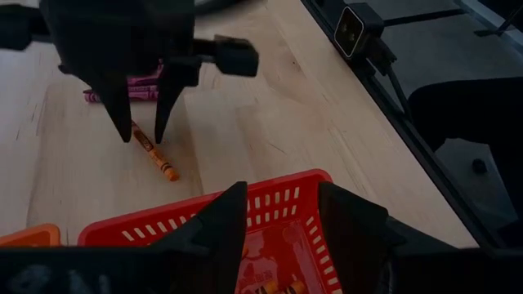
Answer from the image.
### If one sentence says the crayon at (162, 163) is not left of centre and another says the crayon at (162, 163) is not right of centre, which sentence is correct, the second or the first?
the second

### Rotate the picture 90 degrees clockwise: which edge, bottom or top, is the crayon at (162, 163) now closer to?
top

